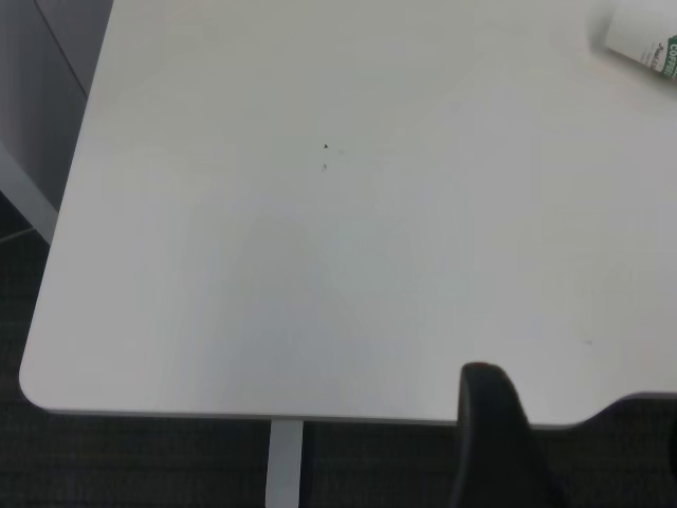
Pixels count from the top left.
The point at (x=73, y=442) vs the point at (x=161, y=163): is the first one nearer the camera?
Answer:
No.
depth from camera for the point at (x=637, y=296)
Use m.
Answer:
0.514 m.
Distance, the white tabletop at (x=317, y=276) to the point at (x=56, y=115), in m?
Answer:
0.388 m.
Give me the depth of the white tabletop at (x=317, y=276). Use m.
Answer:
0.529 m.
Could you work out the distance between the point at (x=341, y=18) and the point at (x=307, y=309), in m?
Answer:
0.308 m.
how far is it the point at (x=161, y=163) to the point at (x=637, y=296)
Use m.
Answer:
0.415 m.
